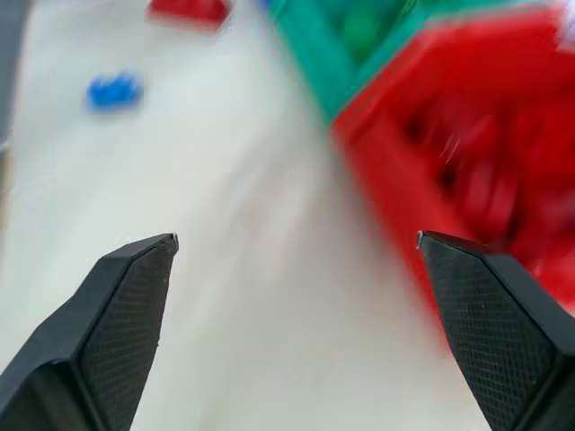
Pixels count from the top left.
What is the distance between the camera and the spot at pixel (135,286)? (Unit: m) Roughly 0.073 meters.
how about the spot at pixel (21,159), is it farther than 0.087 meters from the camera yes
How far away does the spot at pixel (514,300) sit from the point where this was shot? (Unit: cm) 6.4 centimeters.
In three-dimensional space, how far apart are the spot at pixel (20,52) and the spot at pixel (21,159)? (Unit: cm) Around 11.4 centimeters.
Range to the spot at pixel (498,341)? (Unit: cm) 6.7 centimeters or so.
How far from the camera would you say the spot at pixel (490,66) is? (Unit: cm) The depth is 16.8 centimeters.
